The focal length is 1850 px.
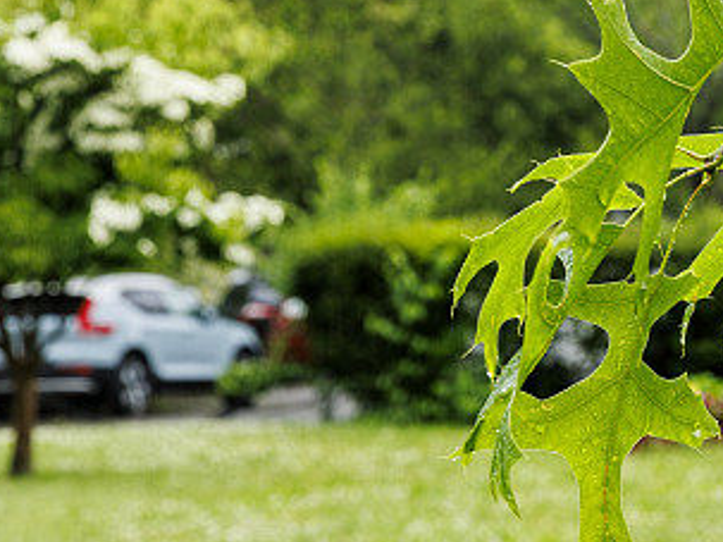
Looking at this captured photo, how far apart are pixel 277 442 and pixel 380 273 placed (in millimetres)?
2717

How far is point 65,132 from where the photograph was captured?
14.4 metres

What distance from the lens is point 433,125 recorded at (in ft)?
97.6

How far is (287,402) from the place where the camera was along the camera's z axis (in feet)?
81.2

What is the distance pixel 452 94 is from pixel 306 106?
2.32 m

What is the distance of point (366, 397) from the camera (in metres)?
19.5

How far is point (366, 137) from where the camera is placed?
31245mm

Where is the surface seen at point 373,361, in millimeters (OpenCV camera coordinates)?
(129, 937, 19327)

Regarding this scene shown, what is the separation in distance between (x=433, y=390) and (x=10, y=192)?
19.4 ft

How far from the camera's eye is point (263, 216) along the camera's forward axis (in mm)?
15313

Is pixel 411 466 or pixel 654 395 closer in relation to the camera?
pixel 654 395

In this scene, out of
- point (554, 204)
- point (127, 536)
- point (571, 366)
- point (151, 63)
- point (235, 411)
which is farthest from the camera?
point (235, 411)

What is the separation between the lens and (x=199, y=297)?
994 inches

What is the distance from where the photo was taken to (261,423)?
2043cm

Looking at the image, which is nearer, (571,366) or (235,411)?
(571,366)

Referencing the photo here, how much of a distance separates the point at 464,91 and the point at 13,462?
601 inches

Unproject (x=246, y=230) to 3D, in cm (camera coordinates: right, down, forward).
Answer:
(-92, -33, 1531)

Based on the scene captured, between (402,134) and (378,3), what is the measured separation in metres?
3.57

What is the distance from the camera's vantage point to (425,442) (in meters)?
16.3

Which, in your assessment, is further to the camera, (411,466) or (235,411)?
(235,411)

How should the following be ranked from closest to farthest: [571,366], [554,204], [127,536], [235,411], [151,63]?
[554,204]
[127,536]
[151,63]
[571,366]
[235,411]

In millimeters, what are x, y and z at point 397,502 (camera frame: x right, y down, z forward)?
(242, 1539, 12425)

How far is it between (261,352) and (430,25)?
222 inches
